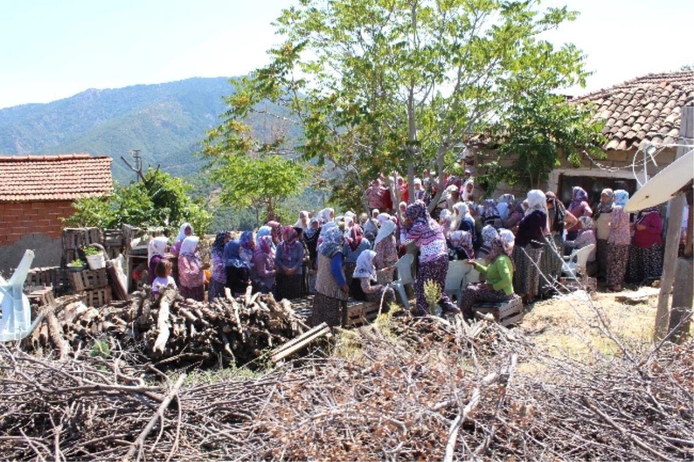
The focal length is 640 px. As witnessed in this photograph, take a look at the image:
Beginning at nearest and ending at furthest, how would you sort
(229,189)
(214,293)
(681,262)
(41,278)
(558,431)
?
(558,431) < (681,262) < (214,293) < (41,278) < (229,189)

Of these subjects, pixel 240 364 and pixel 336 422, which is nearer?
pixel 336 422

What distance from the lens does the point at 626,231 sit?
10141 mm

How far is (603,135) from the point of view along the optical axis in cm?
1311

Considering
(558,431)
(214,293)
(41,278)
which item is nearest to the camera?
(558,431)

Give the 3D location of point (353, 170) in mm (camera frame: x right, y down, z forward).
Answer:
(134, -1326, 14180)

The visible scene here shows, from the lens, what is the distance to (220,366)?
7051 mm

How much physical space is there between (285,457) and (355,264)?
500cm

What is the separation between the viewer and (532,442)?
12.4 ft

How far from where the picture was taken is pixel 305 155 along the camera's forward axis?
12859mm

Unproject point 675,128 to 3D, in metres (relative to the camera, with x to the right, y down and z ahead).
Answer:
(6.31, -1.98, 12.37)

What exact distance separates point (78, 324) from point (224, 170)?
43.1ft

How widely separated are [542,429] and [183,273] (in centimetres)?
649

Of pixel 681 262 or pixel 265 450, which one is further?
pixel 681 262

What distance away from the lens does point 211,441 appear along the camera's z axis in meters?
4.30

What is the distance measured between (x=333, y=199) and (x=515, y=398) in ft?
48.8

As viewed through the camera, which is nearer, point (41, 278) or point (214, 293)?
point (214, 293)

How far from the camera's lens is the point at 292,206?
50031mm

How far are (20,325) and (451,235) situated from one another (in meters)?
5.40

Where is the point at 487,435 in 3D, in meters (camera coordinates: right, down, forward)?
(0.81, 1.18, 3.71)

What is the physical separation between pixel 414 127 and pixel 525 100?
223cm

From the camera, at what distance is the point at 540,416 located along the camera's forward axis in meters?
3.97

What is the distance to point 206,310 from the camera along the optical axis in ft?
24.4
